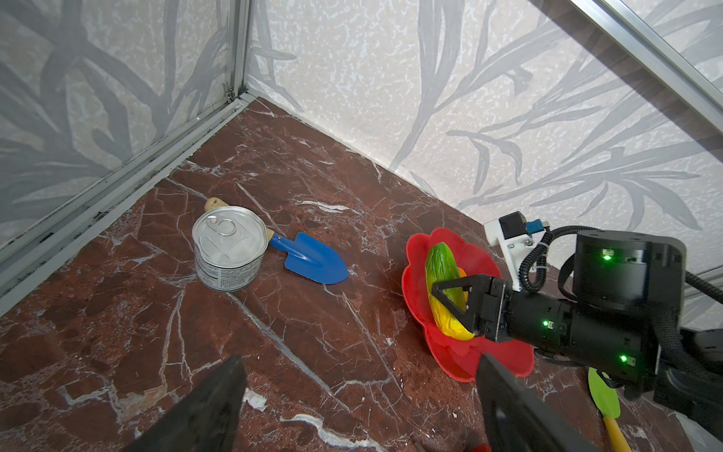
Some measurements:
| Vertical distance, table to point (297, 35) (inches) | 5 |
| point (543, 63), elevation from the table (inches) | 12 |
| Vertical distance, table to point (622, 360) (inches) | 8 |
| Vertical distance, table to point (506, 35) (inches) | 12 |
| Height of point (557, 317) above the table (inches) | 7 |
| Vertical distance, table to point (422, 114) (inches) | 5 |
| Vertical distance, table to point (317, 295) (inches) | 0 |
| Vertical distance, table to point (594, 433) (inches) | 0 |
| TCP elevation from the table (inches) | 9 |
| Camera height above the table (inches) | 13 |
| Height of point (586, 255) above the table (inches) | 9 |
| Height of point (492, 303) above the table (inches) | 6 |
